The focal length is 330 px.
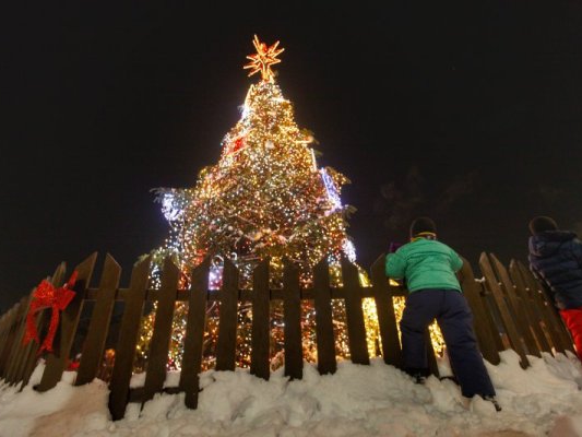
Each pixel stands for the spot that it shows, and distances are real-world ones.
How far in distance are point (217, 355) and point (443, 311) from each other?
6.70 feet

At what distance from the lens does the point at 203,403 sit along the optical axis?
2659 millimetres

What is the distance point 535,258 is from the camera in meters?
3.86

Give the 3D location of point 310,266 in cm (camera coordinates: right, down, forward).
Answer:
(43, 104, 731)

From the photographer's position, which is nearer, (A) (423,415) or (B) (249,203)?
(A) (423,415)

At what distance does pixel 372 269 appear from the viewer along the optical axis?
11.6ft

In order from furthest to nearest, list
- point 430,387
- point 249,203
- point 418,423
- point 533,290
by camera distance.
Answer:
1. point 249,203
2. point 533,290
3. point 430,387
4. point 418,423

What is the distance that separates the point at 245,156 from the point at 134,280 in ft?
18.5

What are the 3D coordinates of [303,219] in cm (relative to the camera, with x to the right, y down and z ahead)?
(28, 1, 773)

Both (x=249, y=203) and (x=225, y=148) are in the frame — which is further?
(x=225, y=148)

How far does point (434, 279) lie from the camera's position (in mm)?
2861

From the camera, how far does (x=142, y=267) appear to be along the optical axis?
10.8 ft

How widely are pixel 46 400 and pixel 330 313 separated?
244cm

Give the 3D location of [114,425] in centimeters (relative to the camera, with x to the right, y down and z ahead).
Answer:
(-129, 151, 249)

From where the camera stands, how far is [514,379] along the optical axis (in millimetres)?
2927

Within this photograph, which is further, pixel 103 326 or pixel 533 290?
pixel 533 290

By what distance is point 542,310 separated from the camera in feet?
14.9

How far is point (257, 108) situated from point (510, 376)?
27.5ft

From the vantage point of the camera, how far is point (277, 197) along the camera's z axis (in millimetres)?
7730

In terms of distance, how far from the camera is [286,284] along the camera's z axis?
3.36 m

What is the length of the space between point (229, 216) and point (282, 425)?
5.76m

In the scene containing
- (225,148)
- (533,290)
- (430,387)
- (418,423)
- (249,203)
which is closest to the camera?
(418,423)

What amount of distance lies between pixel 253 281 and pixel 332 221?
4.58m
